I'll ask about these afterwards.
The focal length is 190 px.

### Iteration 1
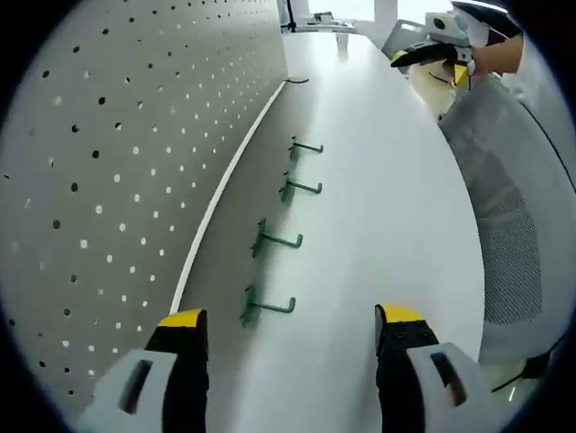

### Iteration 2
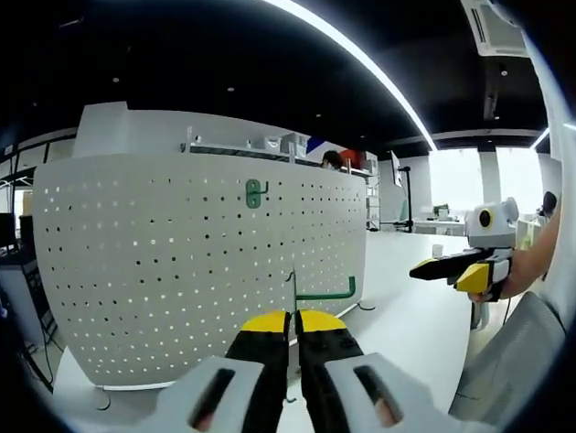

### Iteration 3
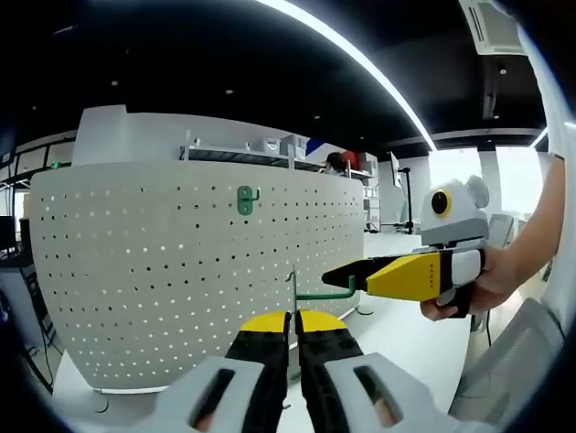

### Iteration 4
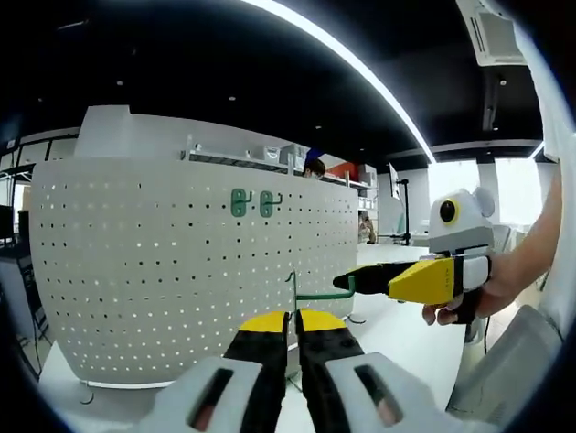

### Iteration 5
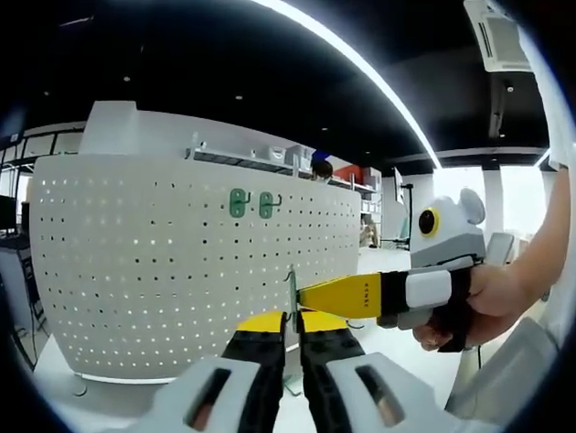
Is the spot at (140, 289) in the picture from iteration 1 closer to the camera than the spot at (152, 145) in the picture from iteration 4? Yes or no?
yes
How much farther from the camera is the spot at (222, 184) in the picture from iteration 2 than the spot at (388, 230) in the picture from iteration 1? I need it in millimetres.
79 millimetres
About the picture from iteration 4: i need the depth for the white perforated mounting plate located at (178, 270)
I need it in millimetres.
234 millimetres
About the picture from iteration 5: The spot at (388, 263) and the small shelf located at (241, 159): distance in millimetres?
2117 millimetres
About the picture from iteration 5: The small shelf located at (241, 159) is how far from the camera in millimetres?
2451 millimetres
